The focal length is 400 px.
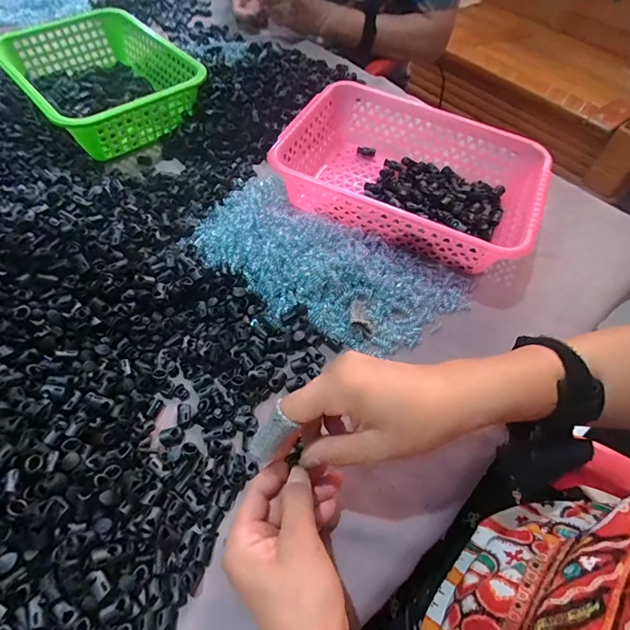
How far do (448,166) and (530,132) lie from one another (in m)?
0.93

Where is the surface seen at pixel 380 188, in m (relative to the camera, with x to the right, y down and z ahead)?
(0.089, -0.171, 0.538)

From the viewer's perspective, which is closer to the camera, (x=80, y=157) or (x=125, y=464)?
(x=125, y=464)

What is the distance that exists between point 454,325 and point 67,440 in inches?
15.10

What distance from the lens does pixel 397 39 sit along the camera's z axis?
855 mm

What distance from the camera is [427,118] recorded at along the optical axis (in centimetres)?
54.6

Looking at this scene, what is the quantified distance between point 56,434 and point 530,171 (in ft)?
2.01

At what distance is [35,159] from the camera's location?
0.52 m

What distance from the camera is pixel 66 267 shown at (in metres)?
0.38

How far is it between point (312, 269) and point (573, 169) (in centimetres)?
124.7

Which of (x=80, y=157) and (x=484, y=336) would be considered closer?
(x=484, y=336)

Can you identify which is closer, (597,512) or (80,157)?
(597,512)

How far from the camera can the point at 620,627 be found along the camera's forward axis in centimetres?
20.0

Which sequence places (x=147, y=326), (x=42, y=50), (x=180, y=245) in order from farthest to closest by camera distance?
(x=42, y=50) → (x=180, y=245) → (x=147, y=326)

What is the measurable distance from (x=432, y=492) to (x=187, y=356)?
0.26m

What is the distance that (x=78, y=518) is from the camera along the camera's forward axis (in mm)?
295

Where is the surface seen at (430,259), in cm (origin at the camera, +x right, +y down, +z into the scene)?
(13.9, -6.7, 48.4)

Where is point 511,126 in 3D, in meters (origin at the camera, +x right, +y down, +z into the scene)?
(0.650, -0.622, 1.325)

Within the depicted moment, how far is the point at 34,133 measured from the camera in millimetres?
546

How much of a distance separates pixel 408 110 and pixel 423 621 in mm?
585

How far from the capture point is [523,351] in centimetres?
30.1

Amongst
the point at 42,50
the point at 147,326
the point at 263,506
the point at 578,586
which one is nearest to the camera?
the point at 578,586

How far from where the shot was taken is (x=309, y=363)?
39.8 cm
